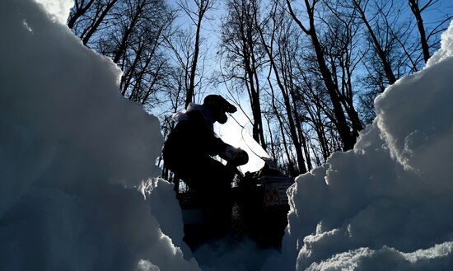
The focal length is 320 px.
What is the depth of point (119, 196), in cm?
132.2
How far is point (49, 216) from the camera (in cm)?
108.0
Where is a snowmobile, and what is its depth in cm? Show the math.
Pixel: (246, 208)
Edge pixels: (184, 225), (287, 197)
Size in the image = √((287 − 184)² + (225 − 197)²) = 107 px
Real size ≈ 96.3 cm
Depth = focal length × real size ÷ size in the image = 320 × 96.3 ÷ 107 = 288.0 cm
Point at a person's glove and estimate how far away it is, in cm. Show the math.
Pixel: (235, 156)
Edge pixels: (221, 153), (248, 160)
Size in the image = √((248 − 221)² + (160 − 153)²) = 28 px
Real size ≈ 23.8 cm
Depth = focal length × real size ÷ size in the image = 320 × 23.8 ÷ 28 = 272.0 cm
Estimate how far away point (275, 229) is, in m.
2.815
